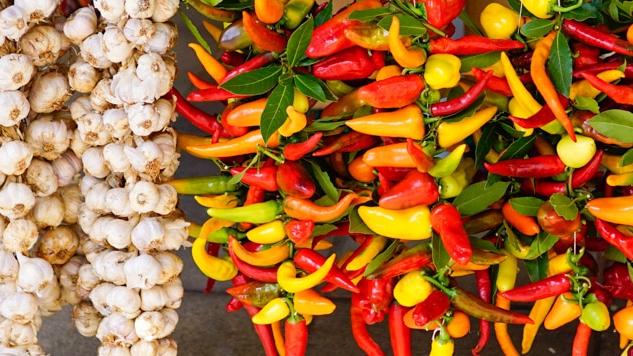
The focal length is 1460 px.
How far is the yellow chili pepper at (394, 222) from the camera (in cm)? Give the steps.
Endpoints: (358, 214), (429, 213)
Physical size ≈ 10.2 cm
Size in the image = √((429 − 358)² + (214 − 213)²) = 71 px
Distance = focal length × physical size ÷ size in the image = 1460 × 10.2 ÷ 71 = 209.7 cm
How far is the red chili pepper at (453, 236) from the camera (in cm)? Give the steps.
Endpoints: (436, 204), (469, 264)
Physical size ≈ 10.0 cm
Size in the image = √((469 − 436)² + (264 − 204)²) = 68 px
Distance = focal length × physical size ÷ size in the image = 1460 × 10.0 ÷ 68 = 214.7 cm
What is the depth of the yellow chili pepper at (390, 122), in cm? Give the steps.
Endpoints: (346, 122), (425, 129)
Physical size ≈ 11.4 cm
Size in the image = √((425 − 346)² + (129 − 122)²) = 79 px
Distance = focal length × physical size ÷ size in the image = 1460 × 11.4 ÷ 79 = 210.7 cm
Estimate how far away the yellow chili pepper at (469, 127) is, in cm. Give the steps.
Endpoints: (437, 139), (497, 109)
Physical size ≈ 9.6 cm
Size in the image = √((497 − 437)² + (139 − 109)²) = 67 px
Distance = focal length × physical size ÷ size in the image = 1460 × 9.6 ÷ 67 = 209.2 cm
